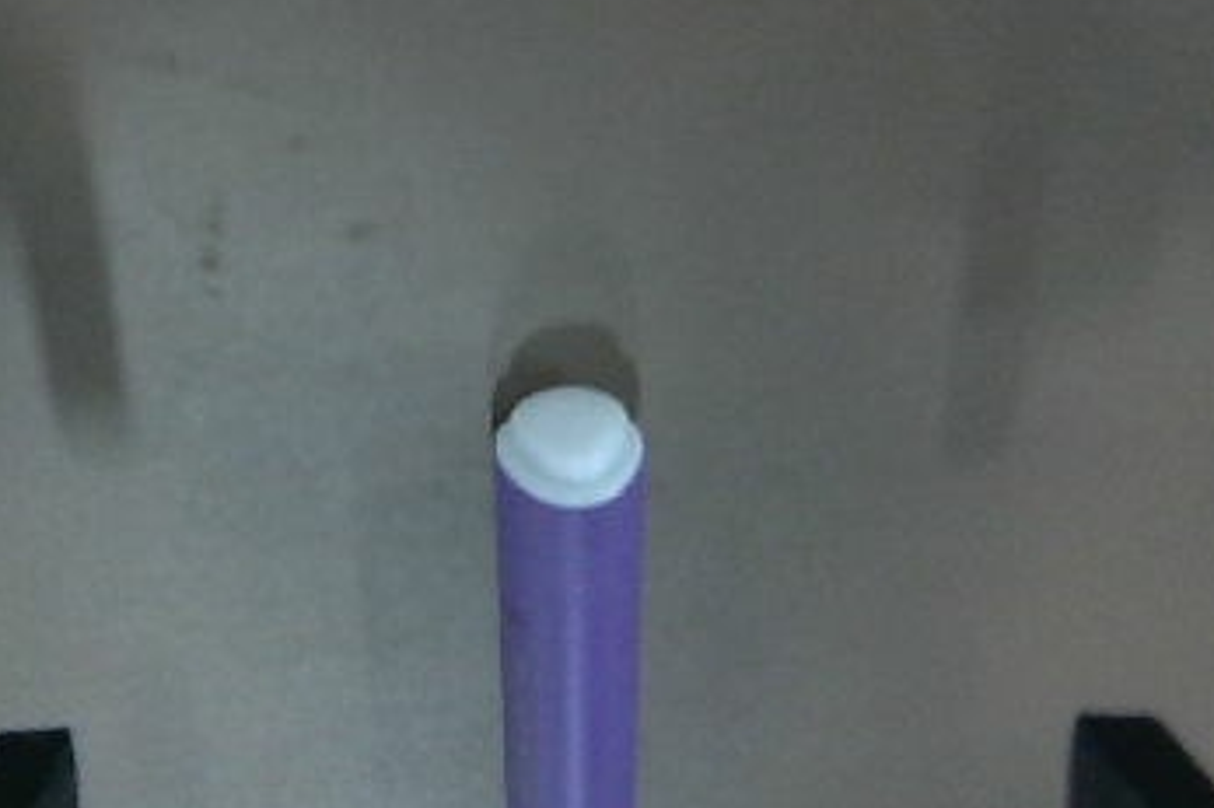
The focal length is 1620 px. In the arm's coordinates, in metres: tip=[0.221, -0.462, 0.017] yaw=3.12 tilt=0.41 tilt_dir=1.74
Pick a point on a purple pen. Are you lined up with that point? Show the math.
Purple pen: pixel (572, 449)
Where the gripper would land: (535, 619)
Offset right in the image ≈ 0.003 m
Offset up in the image ≈ 0.023 m
Image right, in the arm's axes = (cos(yaw), sin(yaw)) = (cos(3.12), sin(3.12)) = (-1.000, 0.022)
Image up, in the arm's axes = (-sin(yaw), cos(yaw)) = (-0.022, -1.000)
Move = offset right * image right + offset up * image up = 0.003 * (-1.000, 0.022) + 0.023 * (-0.022, -1.000) = (-0.004, -0.023) m
New position = tip + move = (0.221, -0.462) + (-0.004, -0.023) = (0.217, -0.485) m
Length of the move = sqrt((-0.004)^2 + (-0.023)^2) = 0.023 m
Lined up (within 0.02 m)? 0.023 >= 0.02, so no
